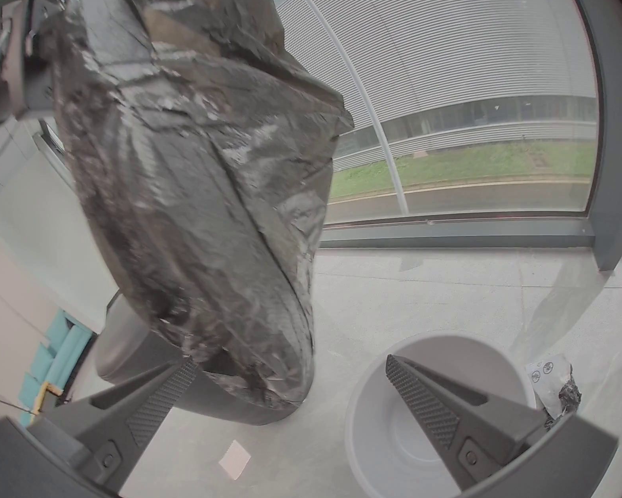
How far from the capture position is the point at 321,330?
23.43 inches

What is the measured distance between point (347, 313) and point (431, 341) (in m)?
0.364

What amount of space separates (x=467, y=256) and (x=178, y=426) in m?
1.140

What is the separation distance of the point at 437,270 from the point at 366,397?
438mm

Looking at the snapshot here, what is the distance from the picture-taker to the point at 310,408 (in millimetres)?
438

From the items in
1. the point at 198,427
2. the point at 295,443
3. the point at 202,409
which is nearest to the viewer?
the point at 202,409

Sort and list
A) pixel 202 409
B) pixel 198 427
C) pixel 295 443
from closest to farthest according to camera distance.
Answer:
pixel 202 409 → pixel 295 443 → pixel 198 427

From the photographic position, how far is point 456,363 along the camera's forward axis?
24.6 cm

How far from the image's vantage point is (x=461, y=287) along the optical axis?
47.6 cm

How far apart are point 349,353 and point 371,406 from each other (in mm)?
255

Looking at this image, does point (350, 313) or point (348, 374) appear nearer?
point (348, 374)

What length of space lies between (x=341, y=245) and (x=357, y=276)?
0.153 meters

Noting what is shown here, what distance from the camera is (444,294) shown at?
0.489 m

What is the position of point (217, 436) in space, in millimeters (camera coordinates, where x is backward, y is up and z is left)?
(-452, -589, 274)

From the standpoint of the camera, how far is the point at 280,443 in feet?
1.285

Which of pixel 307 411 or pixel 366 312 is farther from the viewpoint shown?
pixel 366 312

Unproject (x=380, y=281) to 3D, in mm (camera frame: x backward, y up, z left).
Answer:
(-620, -98, -214)

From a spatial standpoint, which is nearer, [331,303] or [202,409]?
[202,409]

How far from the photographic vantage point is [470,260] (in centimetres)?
50.8

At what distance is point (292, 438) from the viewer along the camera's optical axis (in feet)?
1.291

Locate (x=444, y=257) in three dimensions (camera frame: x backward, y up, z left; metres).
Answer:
(-0.557, -0.023, -0.397)

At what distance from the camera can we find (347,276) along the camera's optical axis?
694 millimetres

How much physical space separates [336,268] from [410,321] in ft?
1.052
